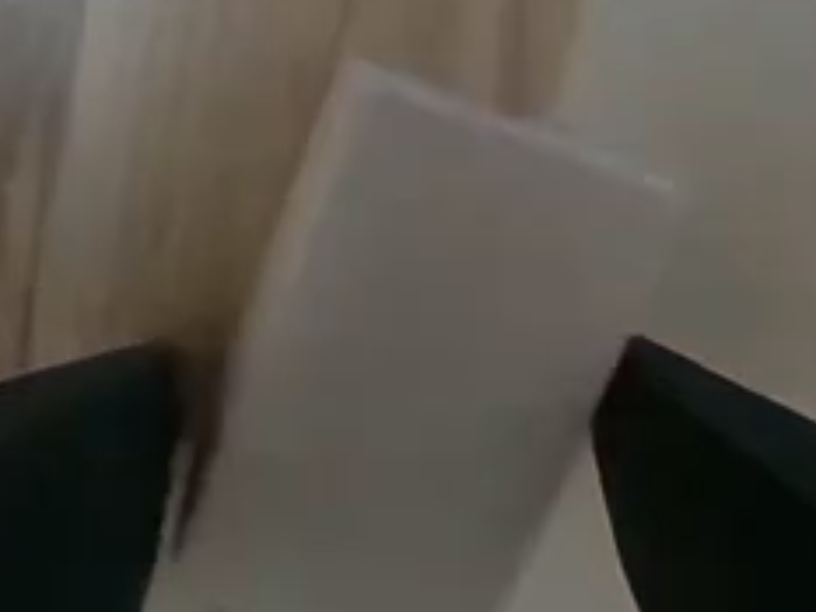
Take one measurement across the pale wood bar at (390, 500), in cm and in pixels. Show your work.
Actual size ≈ 2.9 cm
Edges: (221, 437), (529, 553)
Size in the image = √((529 − 221)² + (553 − 437)²) = 329 px
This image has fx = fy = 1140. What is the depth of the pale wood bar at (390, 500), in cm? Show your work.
Distance = focal length × actual size ÷ size in the image = 1140 × 2.9 ÷ 329 = 10.0 cm
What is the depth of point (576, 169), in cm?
9.1
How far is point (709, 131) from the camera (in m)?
0.101
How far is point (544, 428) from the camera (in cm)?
9.5
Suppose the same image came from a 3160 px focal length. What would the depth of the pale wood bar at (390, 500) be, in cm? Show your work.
Distance = focal length × actual size ÷ size in the image = 3160 × 2.9 ÷ 329 = 27.9 cm
